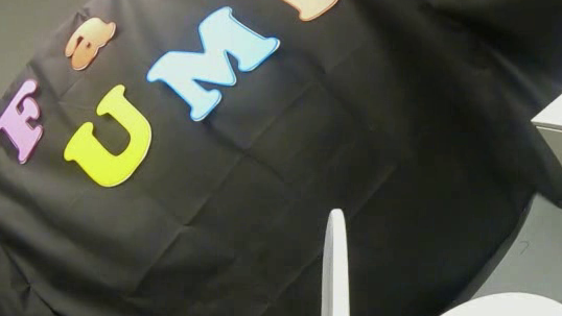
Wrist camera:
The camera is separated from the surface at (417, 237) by 96.3 centimetres.
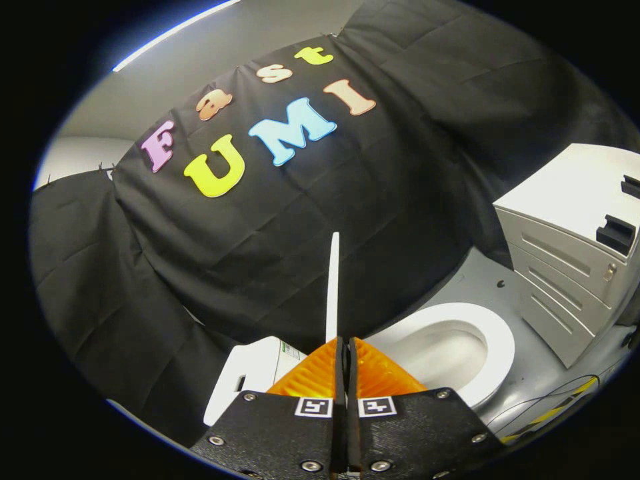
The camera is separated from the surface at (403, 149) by 96.0 centimetres.
